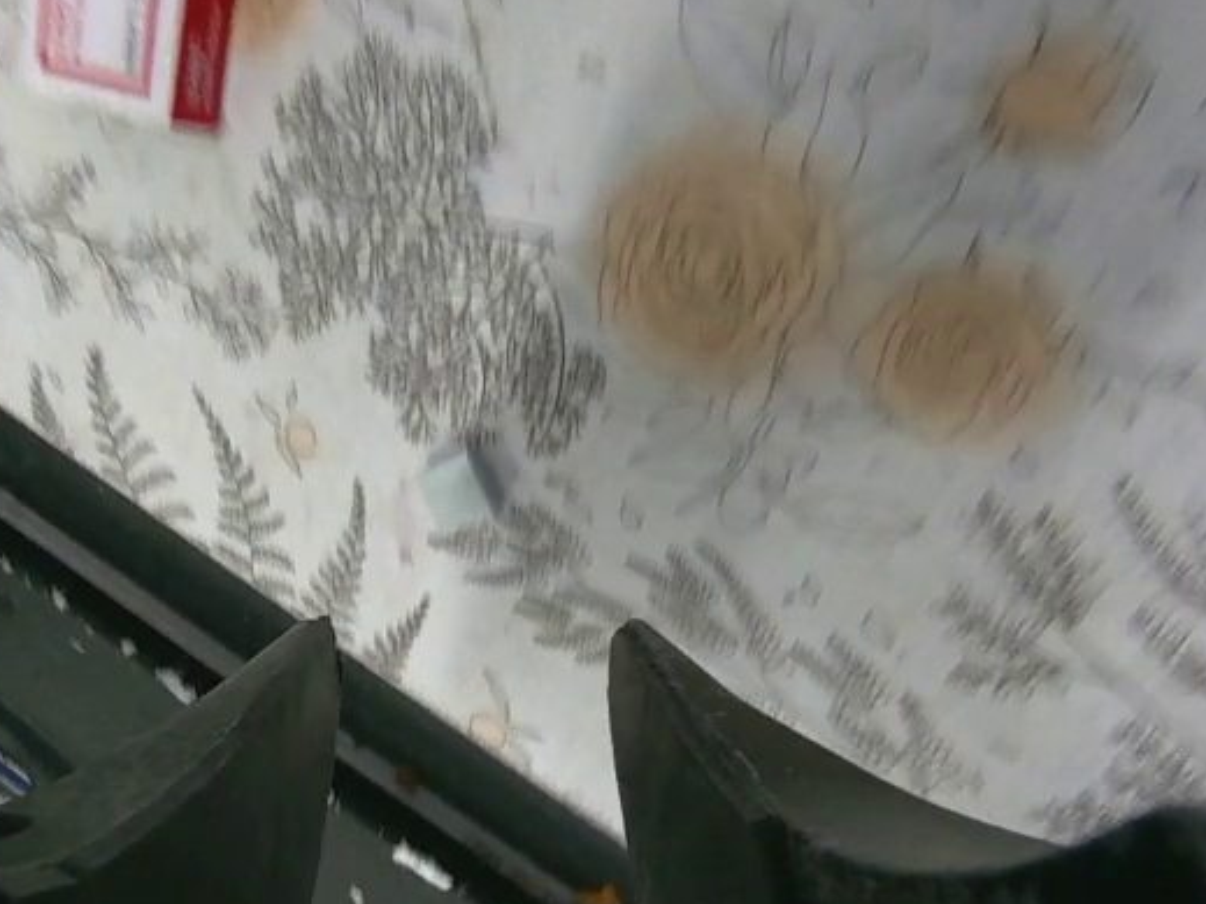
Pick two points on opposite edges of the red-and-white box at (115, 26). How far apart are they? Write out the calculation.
Actual size ≈ 3.8 cm
Opposite edges: (34, 17), (228, 40)
Size in pixels = sqrt((228 - 34)^2 + (40 - 17)^2) = 195 px
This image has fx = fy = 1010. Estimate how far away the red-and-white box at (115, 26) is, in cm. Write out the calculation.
Depth = focal length * actual size / size in pixels = 1010 * 3.8 / 195 = 19.7 cm
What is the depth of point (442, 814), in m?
0.228
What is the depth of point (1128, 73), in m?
0.141
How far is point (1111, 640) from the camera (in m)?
0.161
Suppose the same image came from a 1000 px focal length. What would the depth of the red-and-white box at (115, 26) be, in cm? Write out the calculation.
Depth = focal length * actual size / size in pixels = 1000 * 3.8 / 195 = 19.5 cm
